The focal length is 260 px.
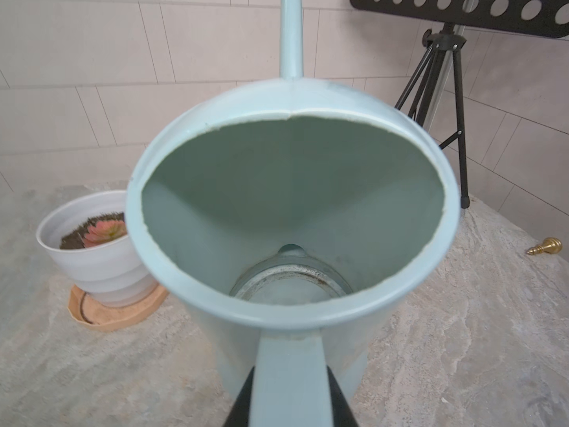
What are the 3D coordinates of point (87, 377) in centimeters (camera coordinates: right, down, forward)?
(-22.9, 17.8, 30.6)

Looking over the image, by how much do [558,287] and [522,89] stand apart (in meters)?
0.441

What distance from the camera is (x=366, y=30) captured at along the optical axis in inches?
25.38

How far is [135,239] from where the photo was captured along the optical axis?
6.9 centimetres

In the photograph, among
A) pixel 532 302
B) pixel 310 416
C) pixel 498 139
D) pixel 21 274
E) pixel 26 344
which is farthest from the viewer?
pixel 498 139

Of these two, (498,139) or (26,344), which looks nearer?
(26,344)

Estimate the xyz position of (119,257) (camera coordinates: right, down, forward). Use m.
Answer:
(-0.193, 0.049, 0.315)

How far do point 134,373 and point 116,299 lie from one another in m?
0.095

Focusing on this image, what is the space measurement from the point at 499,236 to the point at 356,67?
19.51 inches

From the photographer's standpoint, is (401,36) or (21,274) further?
(401,36)

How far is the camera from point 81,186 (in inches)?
24.67

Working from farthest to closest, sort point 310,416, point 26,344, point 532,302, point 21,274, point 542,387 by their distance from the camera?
point 21,274 → point 532,302 → point 26,344 → point 542,387 → point 310,416

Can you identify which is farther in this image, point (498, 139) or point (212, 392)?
point (498, 139)

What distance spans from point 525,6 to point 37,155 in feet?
3.197

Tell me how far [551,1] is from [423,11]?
7.55 inches

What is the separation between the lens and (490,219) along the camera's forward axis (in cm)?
53.1

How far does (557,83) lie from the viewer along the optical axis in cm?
53.7

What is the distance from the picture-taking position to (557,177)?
0.545 metres

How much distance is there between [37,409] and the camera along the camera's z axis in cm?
28.1

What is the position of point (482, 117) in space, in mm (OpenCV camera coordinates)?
(537, -241, 704)

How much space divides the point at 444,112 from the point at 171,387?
91.3 cm

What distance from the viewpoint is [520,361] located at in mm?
317

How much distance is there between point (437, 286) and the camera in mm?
403
